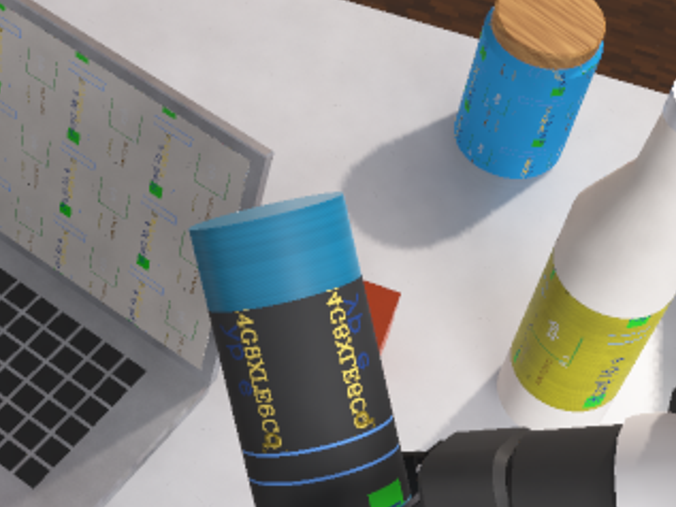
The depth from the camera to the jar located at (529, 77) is 0.99 m.
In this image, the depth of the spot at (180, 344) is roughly 0.92 m.
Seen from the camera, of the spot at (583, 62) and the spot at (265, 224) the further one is the spot at (583, 62).
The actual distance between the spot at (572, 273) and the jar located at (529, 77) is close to 0.21 m.
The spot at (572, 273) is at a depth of 0.83 m.
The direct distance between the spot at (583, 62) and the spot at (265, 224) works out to 0.42 m.
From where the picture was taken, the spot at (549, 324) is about 0.87 m away.
